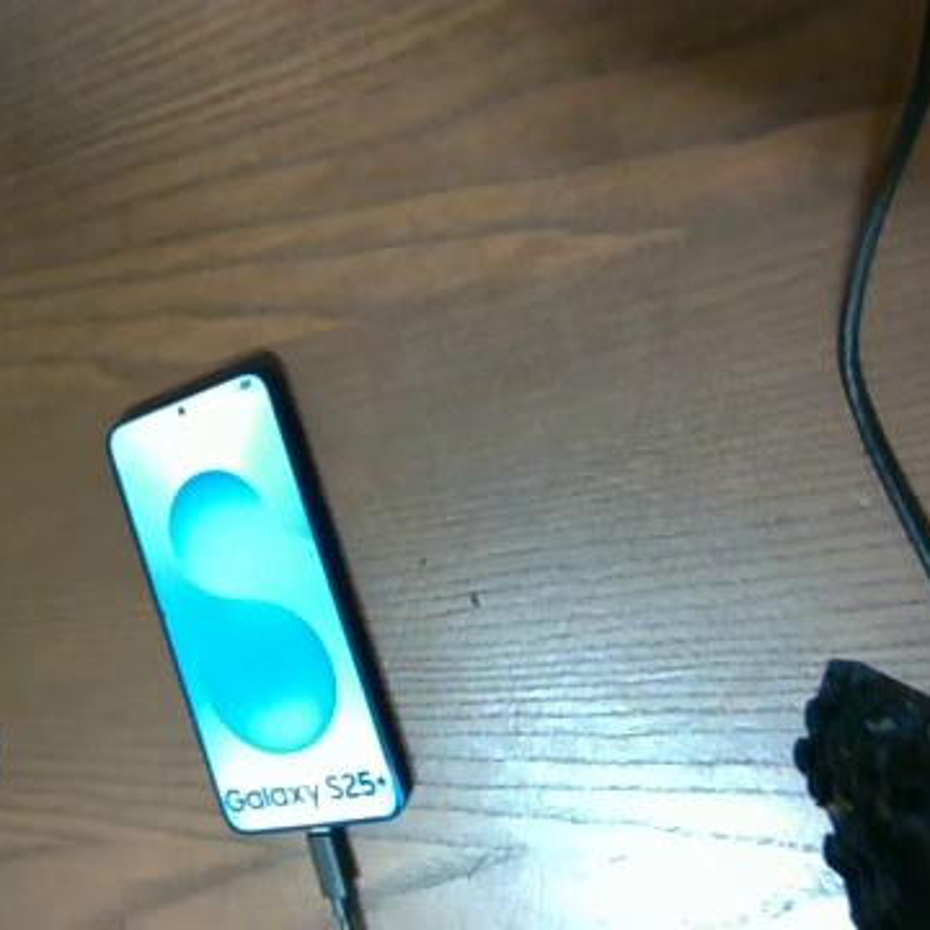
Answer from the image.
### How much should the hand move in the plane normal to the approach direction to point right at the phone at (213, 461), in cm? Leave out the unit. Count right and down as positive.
[-5.1, 4.9]

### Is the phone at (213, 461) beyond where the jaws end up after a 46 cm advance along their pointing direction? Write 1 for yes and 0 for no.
0

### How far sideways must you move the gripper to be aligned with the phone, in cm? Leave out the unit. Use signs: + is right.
-5.1

